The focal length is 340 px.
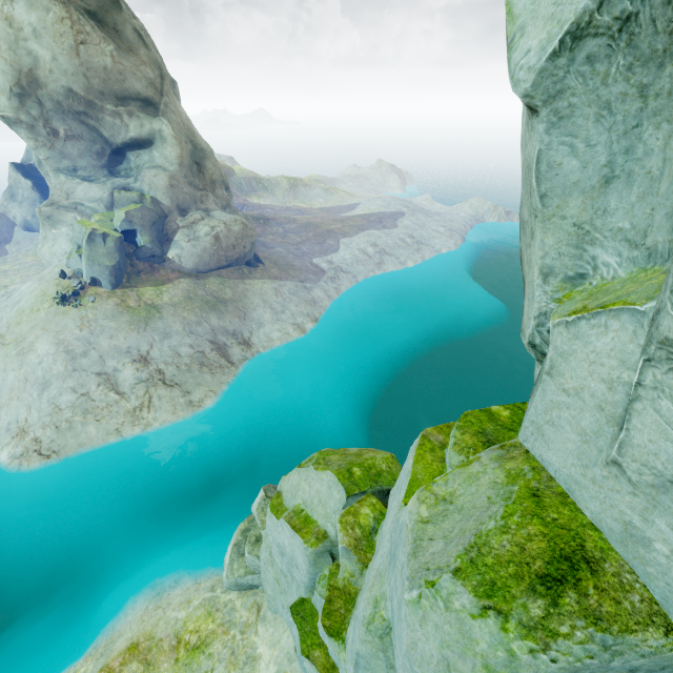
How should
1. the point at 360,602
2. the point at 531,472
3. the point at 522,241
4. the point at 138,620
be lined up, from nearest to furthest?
the point at 531,472
the point at 522,241
the point at 360,602
the point at 138,620

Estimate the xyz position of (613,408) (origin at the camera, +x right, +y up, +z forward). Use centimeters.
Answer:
(173, -45, 211)

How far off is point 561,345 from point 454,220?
202 ft

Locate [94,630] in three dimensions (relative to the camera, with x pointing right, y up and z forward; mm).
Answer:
(-10264, -12446, 14250)

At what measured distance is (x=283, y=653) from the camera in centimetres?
1142

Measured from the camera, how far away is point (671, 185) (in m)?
1.89

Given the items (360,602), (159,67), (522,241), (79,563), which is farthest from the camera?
(159,67)

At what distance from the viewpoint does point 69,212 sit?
2806 cm

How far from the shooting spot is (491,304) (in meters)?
40.1

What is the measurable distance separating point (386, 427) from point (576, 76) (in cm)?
3002

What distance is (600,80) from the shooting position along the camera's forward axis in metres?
1.95

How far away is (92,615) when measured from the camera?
15.1 metres

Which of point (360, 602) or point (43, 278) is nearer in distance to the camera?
point (360, 602)

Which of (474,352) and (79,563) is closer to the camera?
(79,563)

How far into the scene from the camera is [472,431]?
437 centimetres

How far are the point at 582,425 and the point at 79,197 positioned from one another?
37135 mm

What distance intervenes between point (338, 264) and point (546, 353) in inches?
1561

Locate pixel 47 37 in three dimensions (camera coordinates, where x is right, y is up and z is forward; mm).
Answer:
(-22276, 23088, 25969)

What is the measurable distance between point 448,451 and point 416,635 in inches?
83.2

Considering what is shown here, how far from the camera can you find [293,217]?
2095 inches

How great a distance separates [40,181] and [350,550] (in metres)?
58.0

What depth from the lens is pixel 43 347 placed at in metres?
22.5

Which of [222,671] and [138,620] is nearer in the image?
[222,671]
